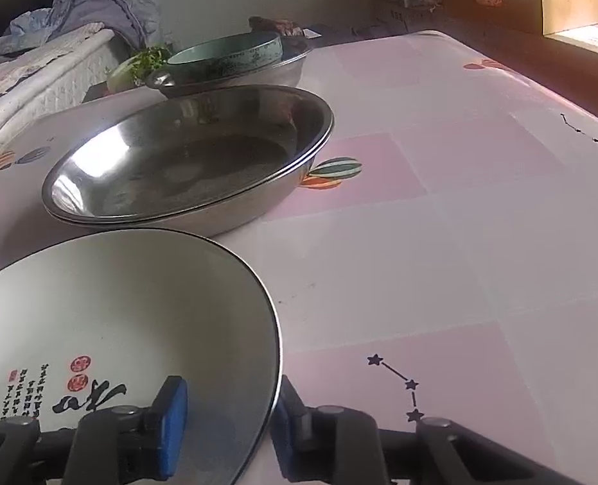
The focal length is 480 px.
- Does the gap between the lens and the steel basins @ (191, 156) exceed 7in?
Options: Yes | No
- Yes
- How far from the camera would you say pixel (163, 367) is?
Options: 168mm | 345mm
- 168mm
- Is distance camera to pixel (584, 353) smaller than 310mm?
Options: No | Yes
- Yes
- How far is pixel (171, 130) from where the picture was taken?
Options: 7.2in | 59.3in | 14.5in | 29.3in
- 14.5in
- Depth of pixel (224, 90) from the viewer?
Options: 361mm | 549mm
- 361mm
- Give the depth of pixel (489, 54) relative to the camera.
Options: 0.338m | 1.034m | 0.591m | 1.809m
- 1.034m
